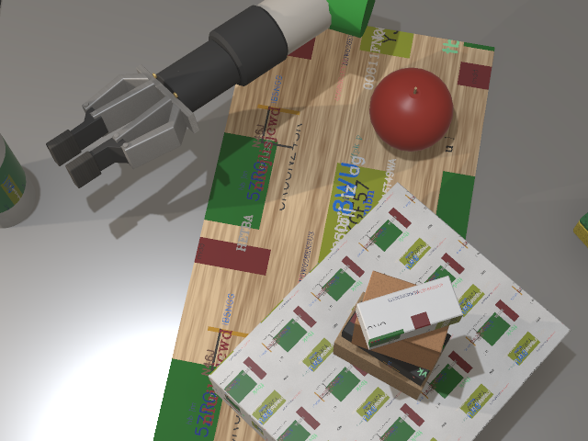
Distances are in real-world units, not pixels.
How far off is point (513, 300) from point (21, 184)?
0.449 metres

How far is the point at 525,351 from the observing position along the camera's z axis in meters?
0.948

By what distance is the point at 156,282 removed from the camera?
1053 millimetres

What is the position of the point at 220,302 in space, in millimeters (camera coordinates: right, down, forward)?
(-67, 76, 1045)

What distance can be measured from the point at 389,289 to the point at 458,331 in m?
0.149

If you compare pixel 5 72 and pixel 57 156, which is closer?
pixel 57 156

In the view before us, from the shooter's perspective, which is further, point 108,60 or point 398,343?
point 108,60

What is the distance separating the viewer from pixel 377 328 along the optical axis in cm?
79.6

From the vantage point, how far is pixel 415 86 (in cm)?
103.4

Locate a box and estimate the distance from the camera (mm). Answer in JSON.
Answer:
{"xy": [354, 403], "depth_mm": 935}

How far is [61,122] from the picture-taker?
110.6cm

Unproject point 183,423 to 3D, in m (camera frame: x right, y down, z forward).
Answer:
(-0.098, 0.180, 1.009)

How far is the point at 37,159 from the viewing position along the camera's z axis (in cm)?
109.4

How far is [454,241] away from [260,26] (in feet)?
0.814

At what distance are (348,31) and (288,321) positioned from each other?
0.861 ft

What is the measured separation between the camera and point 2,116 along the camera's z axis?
3.639 ft

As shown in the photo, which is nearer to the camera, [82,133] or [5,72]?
[82,133]

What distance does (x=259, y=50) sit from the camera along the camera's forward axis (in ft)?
3.170
